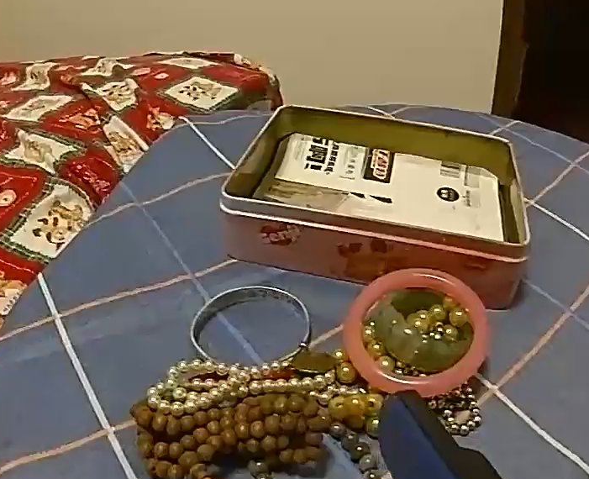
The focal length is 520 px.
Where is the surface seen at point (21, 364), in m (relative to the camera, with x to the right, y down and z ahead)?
(-0.147, 0.069, 0.248)

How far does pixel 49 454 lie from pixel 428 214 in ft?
1.000

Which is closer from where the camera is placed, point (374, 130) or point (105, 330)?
point (105, 330)

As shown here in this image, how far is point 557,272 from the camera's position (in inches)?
13.29

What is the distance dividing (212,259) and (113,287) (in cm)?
6.9

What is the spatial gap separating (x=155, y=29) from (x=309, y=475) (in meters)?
1.660

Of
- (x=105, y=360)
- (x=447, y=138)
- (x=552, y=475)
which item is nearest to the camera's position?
(x=552, y=475)

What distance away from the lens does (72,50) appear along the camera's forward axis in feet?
5.577

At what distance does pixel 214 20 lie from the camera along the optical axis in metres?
1.533

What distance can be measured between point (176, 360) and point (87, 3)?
171.0 centimetres

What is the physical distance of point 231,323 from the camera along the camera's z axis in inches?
11.81

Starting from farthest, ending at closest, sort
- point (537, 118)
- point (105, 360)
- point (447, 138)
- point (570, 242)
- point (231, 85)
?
point (537, 118), point (231, 85), point (447, 138), point (570, 242), point (105, 360)

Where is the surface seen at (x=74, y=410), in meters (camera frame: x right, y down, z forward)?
(-0.107, 0.086, 0.230)

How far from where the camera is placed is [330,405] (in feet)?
0.788

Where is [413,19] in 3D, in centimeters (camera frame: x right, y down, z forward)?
(37.2, -63.0, 139.2)

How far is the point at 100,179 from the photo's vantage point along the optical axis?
0.436m

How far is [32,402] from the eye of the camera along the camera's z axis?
0.230 metres

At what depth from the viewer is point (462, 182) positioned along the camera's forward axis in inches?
16.52

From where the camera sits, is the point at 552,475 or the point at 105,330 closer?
the point at 552,475

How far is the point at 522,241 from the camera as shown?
11.85 inches

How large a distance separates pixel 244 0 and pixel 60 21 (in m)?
0.722

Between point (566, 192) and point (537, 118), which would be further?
point (537, 118)

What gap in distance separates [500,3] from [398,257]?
1.316m
